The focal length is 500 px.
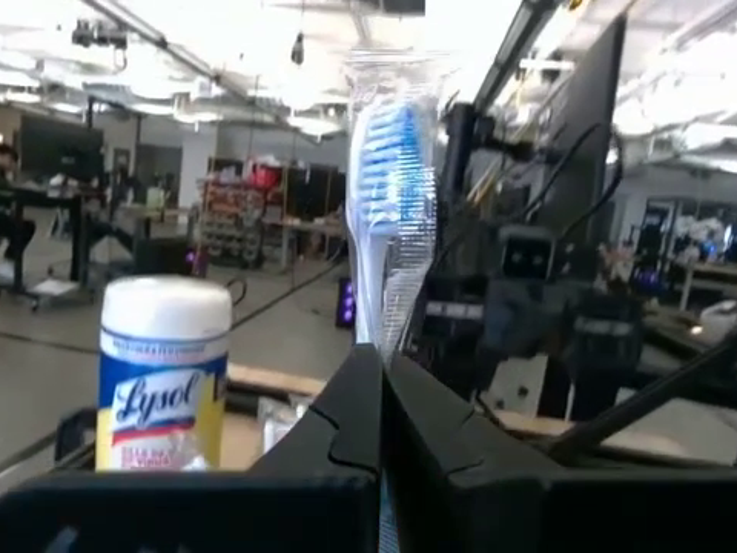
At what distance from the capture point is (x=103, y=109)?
4.598m

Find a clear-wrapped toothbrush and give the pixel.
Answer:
[387, 171]

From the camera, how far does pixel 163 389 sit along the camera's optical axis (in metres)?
0.376

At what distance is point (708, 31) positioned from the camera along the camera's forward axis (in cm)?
449.4

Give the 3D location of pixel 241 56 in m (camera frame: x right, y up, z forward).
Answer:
(-1.226, 2.123, 4.713)

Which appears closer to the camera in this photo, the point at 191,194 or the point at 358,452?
the point at 358,452

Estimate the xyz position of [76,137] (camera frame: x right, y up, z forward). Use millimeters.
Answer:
(-2291, 1089, 3717)

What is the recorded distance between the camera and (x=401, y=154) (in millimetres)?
118

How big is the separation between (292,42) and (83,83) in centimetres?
205.2

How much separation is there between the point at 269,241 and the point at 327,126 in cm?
130.8

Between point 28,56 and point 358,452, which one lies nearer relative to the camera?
point 358,452

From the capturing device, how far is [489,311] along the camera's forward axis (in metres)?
0.426

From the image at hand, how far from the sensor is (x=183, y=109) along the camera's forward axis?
4.769 m

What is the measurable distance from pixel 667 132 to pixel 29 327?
5.447m

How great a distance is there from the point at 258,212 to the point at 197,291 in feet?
15.591

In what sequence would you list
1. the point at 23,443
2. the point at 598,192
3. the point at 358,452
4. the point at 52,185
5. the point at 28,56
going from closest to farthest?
the point at 358,452 < the point at 598,192 < the point at 23,443 < the point at 52,185 < the point at 28,56

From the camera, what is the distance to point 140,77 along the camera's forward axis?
465.9 centimetres

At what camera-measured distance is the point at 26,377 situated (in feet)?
8.152
